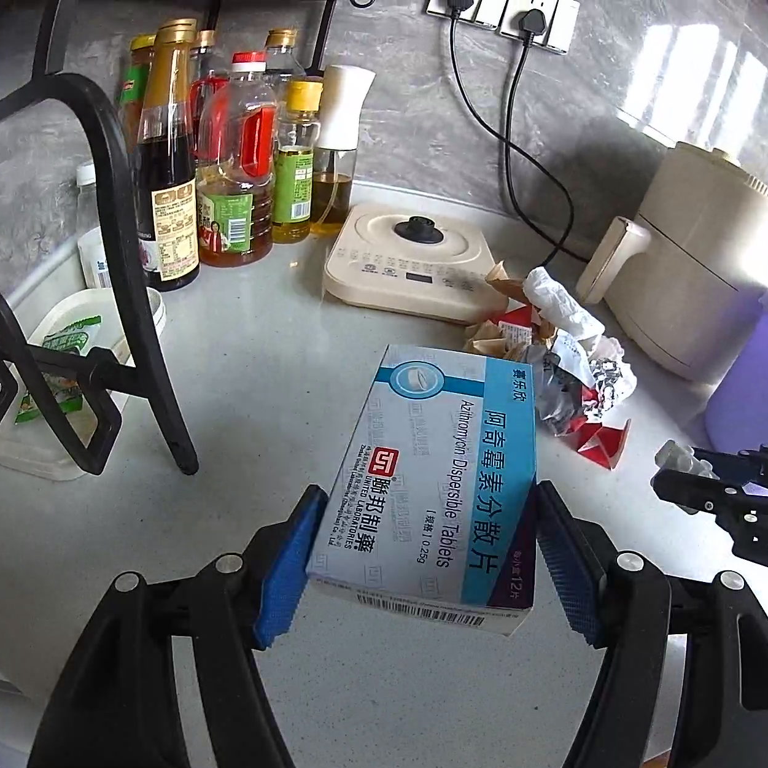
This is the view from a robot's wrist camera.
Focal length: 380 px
- what is distance between the blue-and-white medicine box at <428, 492> and the black rack leg at <140, 307>
[cm]
- Around 12.1 cm
- How broad is the blue-and-white medicine box at <428, 492>? [cm]
- Around 5.9 cm
- How far away from the viewer does the blue-and-white medicine box at <428, 492> sit? [cm]
- Around 11.1 cm
- What's the distance to the black rack leg at <140, 307> from the camera position? [cm]
- Around 10.6 cm
